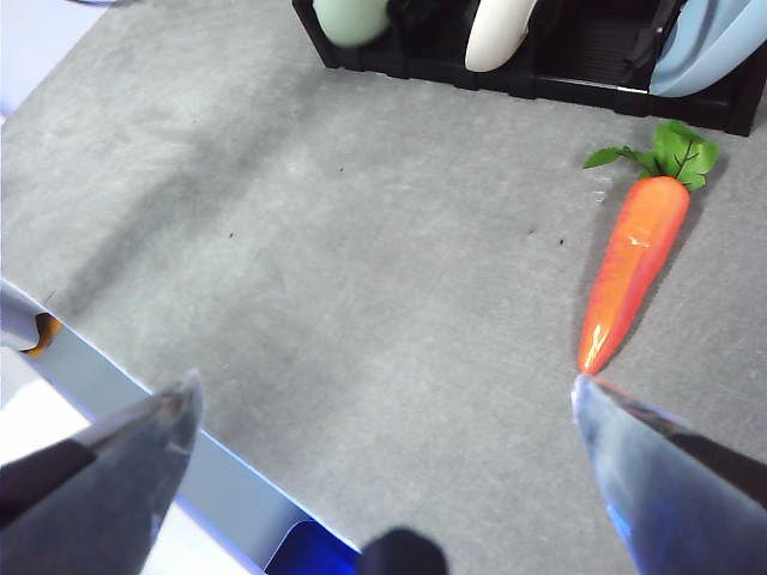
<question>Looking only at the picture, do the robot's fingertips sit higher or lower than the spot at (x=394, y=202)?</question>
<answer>lower</answer>
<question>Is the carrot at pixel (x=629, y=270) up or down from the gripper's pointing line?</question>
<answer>down</answer>
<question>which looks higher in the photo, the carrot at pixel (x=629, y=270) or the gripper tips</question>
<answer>the carrot at pixel (x=629, y=270)</answer>
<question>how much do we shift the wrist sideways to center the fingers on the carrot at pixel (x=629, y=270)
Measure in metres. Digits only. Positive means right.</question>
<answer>0.150</answer>
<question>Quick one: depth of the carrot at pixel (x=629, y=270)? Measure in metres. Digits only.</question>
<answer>0.342</answer>
